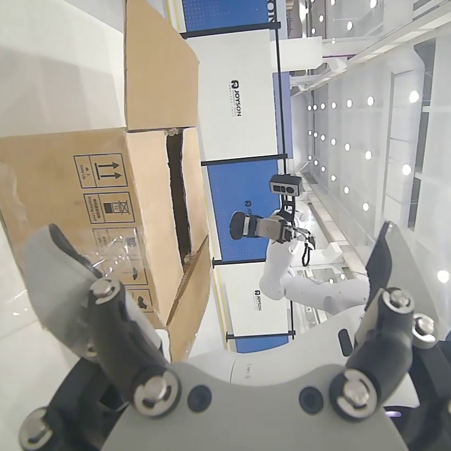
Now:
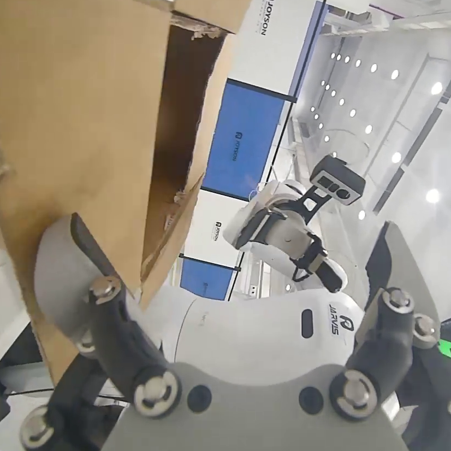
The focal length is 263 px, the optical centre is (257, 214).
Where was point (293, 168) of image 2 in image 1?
[313, 216]
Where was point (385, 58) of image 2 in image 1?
[356, 92]
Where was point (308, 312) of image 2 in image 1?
[344, 331]
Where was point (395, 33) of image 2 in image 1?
[355, 69]
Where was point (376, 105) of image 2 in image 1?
[365, 132]
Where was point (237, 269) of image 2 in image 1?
[292, 333]
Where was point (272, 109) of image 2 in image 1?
[270, 170]
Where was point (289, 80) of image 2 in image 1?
[274, 142]
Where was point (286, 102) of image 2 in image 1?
[279, 160]
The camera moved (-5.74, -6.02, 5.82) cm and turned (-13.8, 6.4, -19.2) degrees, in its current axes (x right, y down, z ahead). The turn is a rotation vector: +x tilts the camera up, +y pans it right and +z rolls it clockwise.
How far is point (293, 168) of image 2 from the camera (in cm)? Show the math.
Match in image 1: (313, 216)
Lens distortion: small
Without the rotation = (313, 216) rotated by (13.8, -6.4, 19.2) degrees = (291, 167)
Parallax in x = 291 - 293 = -2 px, too small to triangulate
Depth: about 859.7 cm
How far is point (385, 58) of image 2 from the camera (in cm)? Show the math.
Match in image 1: (356, 92)
Lens distortion: too large to triangulate
Depth: about 727.6 cm
